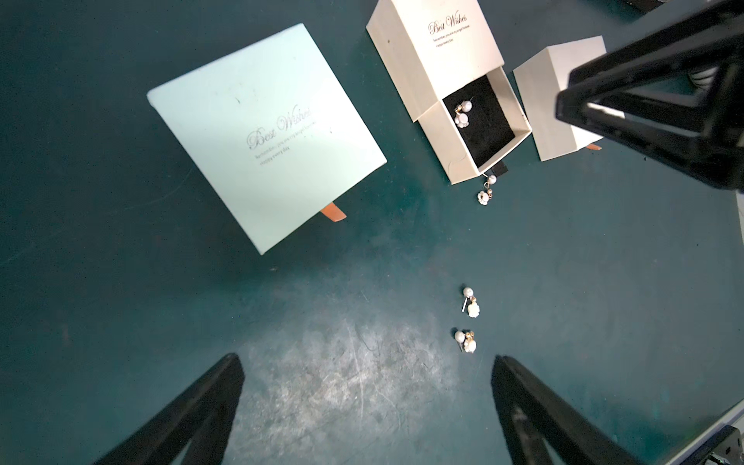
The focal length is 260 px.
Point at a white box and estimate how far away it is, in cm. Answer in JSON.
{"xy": [432, 39], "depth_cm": 18.3}
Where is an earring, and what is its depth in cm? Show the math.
Pixel: (486, 194)
Edge pixels: (480, 203), (496, 176)
Size in the image = √((496 − 480)² + (203 − 176)²) = 31 px
Real size ≈ 3.0 cm
Depth = focal length × real size ÷ size in the image = 260 × 3.0 ÷ 31 = 25.2 cm
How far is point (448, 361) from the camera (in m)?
0.21
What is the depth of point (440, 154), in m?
0.21
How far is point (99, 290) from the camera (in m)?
0.14
